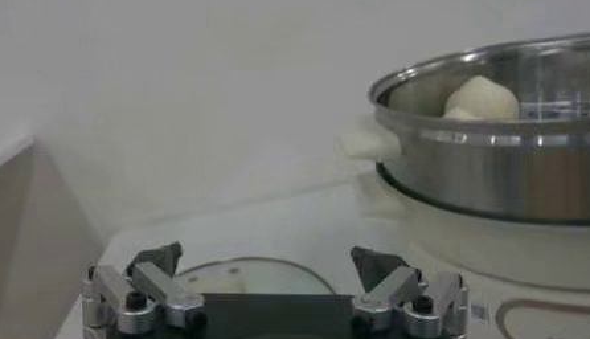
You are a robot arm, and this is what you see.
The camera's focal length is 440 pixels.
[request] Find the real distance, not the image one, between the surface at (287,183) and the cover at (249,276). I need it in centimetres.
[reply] About 22.4 cm.
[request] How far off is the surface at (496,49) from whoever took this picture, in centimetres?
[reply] About 51.4 cm from the camera.
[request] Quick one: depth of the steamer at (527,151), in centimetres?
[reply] Looks like 29.8 cm.
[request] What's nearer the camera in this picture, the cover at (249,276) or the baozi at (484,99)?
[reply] The baozi.
